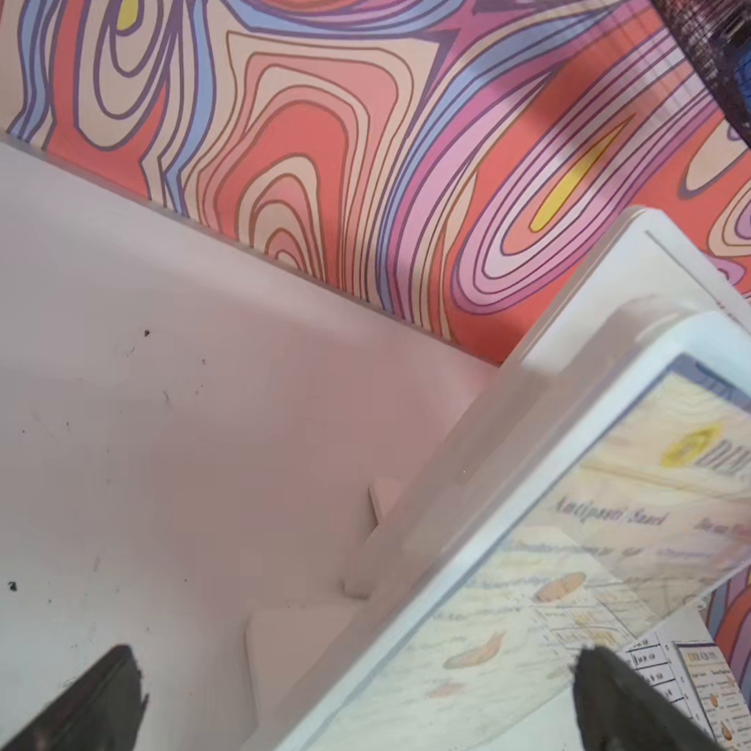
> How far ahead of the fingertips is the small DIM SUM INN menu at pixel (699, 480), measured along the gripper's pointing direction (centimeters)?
Counting only the direction the gripper points, the small DIM SUM INN menu at pixel (699, 480) is ahead of the jaw tips by 7 centimeters.
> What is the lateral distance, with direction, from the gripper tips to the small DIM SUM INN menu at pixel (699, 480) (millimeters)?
Seen from the wrist camera, the small DIM SUM INN menu at pixel (699, 480) is offset from the fingertips by 123 millimeters to the right.
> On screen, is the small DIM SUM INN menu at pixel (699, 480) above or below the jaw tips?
In the photo, the small DIM SUM INN menu at pixel (699, 480) is above the jaw tips.
